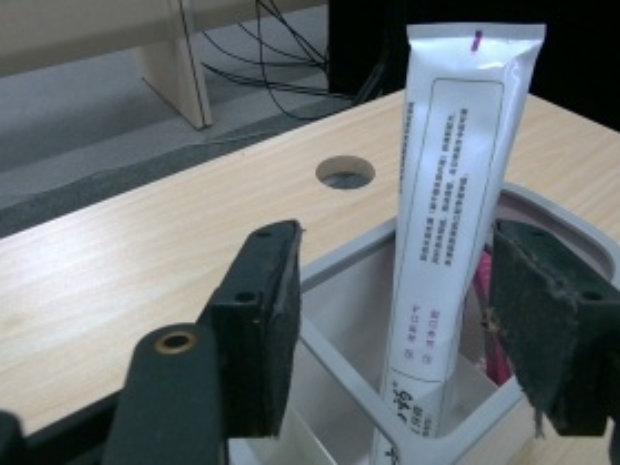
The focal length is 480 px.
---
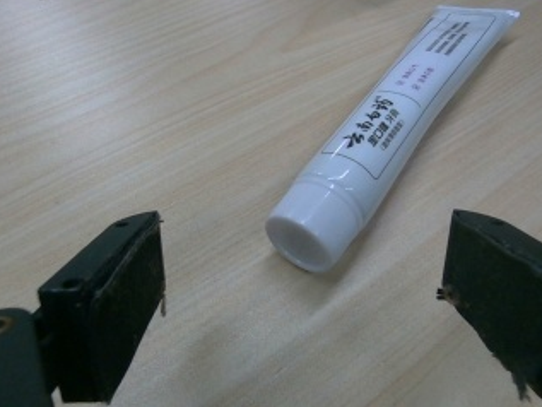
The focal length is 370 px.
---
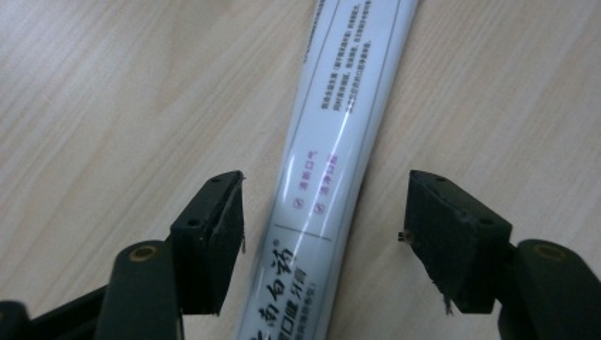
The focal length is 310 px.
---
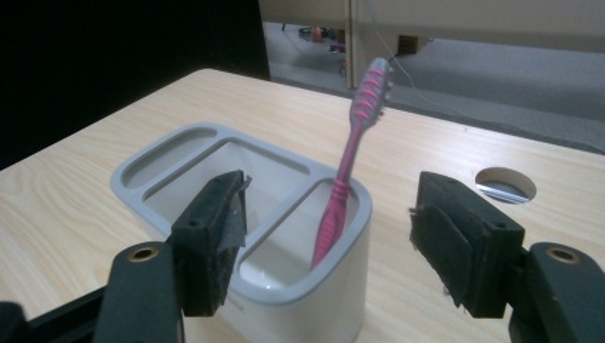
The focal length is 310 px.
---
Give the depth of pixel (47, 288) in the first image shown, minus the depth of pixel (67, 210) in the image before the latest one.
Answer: 18.5 cm
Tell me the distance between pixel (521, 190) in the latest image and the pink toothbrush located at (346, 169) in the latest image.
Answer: 23.9 cm
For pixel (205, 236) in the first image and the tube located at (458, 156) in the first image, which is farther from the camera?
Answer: pixel (205, 236) in the first image
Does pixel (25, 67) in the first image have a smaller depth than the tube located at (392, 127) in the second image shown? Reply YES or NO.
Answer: NO
